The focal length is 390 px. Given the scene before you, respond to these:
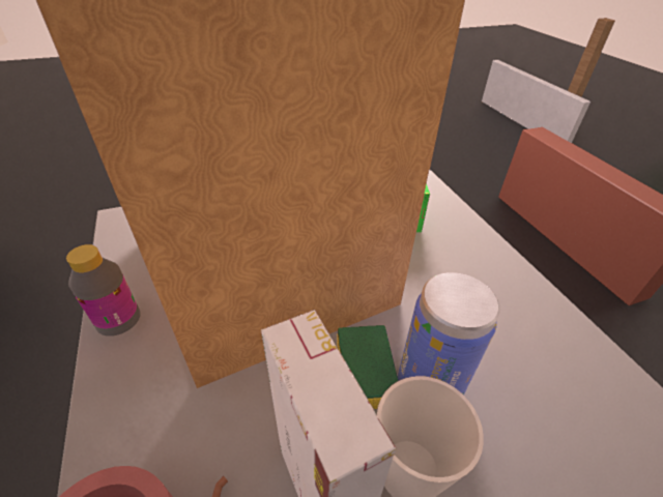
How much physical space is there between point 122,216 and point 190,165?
0.450 metres

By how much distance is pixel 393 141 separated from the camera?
332 millimetres

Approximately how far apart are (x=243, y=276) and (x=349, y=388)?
17.0 cm

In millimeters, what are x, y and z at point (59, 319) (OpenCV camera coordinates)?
(-1021, 266, 1456)

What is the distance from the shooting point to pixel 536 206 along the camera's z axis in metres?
1.894

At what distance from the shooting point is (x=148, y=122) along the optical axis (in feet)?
0.768

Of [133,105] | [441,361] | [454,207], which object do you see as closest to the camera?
[133,105]

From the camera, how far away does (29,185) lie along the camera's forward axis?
6.971 ft

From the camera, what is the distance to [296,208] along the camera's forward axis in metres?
0.328

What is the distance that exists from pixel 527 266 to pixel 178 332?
0.480 metres

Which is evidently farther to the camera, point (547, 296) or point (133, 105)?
point (547, 296)

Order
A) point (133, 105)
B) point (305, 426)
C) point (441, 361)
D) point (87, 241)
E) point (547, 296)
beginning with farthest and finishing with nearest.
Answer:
point (87, 241), point (547, 296), point (441, 361), point (133, 105), point (305, 426)

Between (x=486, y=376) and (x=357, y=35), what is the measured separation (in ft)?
1.207

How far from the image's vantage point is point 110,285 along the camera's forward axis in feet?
1.388

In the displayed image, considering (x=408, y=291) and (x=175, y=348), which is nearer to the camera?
(x=175, y=348)

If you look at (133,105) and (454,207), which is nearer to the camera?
(133,105)

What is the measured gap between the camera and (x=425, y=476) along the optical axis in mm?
267

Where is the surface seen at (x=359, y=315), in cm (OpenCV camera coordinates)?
(3.5, 8.2, 47.8)

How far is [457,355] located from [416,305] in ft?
0.171

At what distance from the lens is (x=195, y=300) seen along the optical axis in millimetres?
338

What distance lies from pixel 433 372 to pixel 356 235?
14.5 cm

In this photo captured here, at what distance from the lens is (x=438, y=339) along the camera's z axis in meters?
0.317

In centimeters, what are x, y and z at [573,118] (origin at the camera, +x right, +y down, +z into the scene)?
(152.6, -82.0, 244.6)
